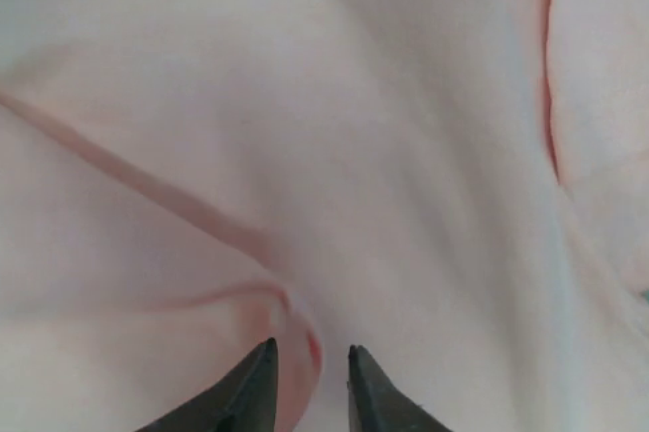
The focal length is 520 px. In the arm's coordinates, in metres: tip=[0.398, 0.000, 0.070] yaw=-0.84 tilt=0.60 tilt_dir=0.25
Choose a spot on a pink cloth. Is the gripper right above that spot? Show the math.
Pink cloth: at (444, 171)
Spot straight below the gripper: (275, 292)
Error right in the picture ≈ 0.066 m
Error up in the picture ≈ 0.044 m
Picture right, in the arm's axes = (cos(yaw), sin(yaw)) = (cos(-0.84), sin(-0.84)) = (0.667, -0.745)
Picture up, in the arm's axes = (-sin(yaw), cos(yaw)) = (0.745, 0.667)
Move = error right * picture right + error up * picture up = 0.066 * (0.667, -0.745) + 0.044 * (0.745, 0.667) = (0.077, -0.020) m
Goal = tip + move = (0.398, 0.000) + (0.077, -0.020) = (0.475, -0.020) m
Length of the move = sqrt(0.077^2 + (-0.020)^2) = 0.080 m
Lined up (within 0.02 m)? 0.080 >= 0.02, so no
